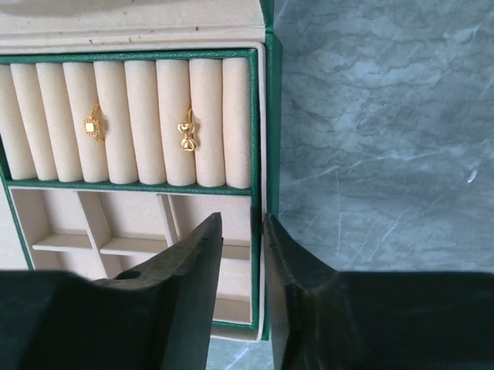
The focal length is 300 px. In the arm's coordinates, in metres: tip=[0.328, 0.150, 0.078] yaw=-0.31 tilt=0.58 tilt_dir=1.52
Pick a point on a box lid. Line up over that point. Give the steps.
Box lid: pixel (35, 26)
Going straight down, the gripper lands at: (245, 213)
Offset right in the image ≈ -0.098 m
Offset up in the image ≈ 0.089 m
Image right, in the arm's axes = (cos(yaw), sin(yaw)) = (cos(-0.31), sin(-0.31)) = (0.952, -0.305)
Image up, in the arm's axes = (-sin(yaw), cos(yaw)) = (0.305, 0.952)
Move = offset right × image right + offset up × image up = -0.098 × (0.952, -0.305) + 0.089 × (0.305, 0.952) = (-0.066, 0.115) m
New position = tip + move = (0.328, 0.150) + (-0.066, 0.115) = (0.262, 0.265) m
Length of the move = √((-0.066)² + 0.115²) = 0.133 m
Lined up already (within 0.02 m)? 0.133 ≥ 0.02, so no
